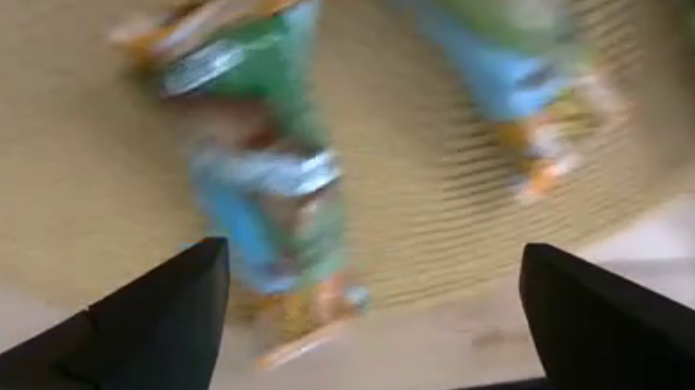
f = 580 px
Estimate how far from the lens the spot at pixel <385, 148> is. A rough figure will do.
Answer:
7 inches
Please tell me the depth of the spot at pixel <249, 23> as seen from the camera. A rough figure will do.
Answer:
5 inches
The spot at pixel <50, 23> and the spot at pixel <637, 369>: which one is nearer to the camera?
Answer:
the spot at pixel <637, 369>
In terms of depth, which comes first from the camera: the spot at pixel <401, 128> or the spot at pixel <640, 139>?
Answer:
the spot at pixel <401, 128>
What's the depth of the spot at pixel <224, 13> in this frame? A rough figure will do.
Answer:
5 inches
